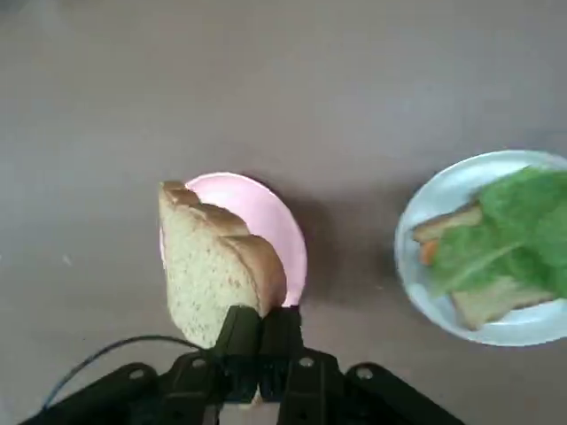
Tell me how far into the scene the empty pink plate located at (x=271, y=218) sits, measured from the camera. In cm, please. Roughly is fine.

About 40 cm

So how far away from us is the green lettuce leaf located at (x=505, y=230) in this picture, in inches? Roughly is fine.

About 11 in

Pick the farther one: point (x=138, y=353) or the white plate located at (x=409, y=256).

Point (x=138, y=353)

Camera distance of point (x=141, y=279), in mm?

About 509 mm

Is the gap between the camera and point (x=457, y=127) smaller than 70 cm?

Yes

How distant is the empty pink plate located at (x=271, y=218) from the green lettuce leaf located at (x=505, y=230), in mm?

About 234 mm

